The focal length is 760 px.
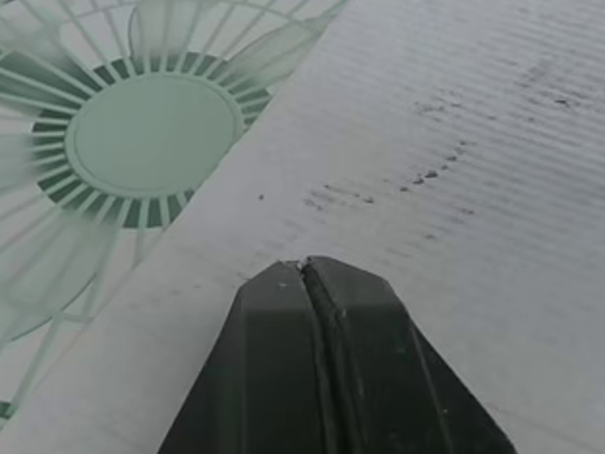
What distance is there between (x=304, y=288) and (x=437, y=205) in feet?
0.109

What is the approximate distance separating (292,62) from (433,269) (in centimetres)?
5.0

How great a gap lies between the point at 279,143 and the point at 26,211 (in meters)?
0.042

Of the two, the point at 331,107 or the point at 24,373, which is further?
the point at 331,107

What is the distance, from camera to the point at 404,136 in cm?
12.5

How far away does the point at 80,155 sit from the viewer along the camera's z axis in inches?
4.91

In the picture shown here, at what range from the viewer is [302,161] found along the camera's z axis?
0.401ft

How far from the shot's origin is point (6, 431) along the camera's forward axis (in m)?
0.093

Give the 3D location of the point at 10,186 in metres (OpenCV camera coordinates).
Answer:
(-0.047, -0.007, 0.120)

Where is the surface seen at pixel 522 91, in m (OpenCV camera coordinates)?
(0.037, -0.023, 0.131)

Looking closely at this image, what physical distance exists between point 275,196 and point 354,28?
0.044 meters

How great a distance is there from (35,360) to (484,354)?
59mm

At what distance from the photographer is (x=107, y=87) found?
0.443 ft

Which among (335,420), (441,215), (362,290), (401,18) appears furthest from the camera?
(401,18)

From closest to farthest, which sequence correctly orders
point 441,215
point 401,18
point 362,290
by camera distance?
1. point 362,290
2. point 441,215
3. point 401,18

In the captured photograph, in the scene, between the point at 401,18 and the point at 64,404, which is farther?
the point at 401,18

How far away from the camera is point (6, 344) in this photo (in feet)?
0.332

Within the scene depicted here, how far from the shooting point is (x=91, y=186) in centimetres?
12.0

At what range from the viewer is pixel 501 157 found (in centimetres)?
12.2

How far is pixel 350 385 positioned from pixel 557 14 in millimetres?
101

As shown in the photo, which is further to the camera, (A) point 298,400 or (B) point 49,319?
(B) point 49,319

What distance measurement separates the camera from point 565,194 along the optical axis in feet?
0.384

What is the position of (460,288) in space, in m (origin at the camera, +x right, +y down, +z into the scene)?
(0.022, 0.009, 0.106)
